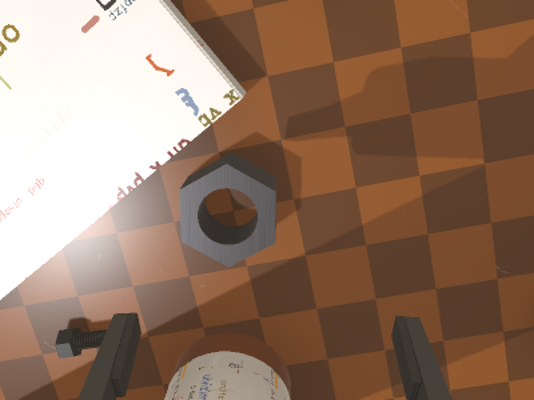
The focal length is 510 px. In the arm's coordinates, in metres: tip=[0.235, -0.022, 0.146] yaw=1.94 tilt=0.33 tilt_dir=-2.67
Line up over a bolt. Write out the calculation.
Bolt: pixel (76, 342)
Where the gripper would land: (272, 232)
Gap right in the picture: about -0.090 m
Gap up in the picture: about -0.062 m
Picture right, in the arm's axes = (cos(yaw), sin(yaw)) = (cos(1.94), sin(1.94)) = (-0.361, 0.933)
Picture up, in the arm's axes = (-sin(yaw), cos(yaw)) = (-0.933, -0.361)
Move = gap right * picture right + gap up * picture up = -0.090 * (-0.361, 0.933) + (-0.062) * (-0.933, -0.361) = (0.090, -0.062) m
Goal = tip + move = (0.235, -0.022) + (0.090, -0.062) = (0.325, -0.084) m
Distance to move = sqrt(0.090^2 + (-0.062)^2) = 0.109 m
Lined up before the move (within 0.02 m)? 0.109 >= 0.02, so no
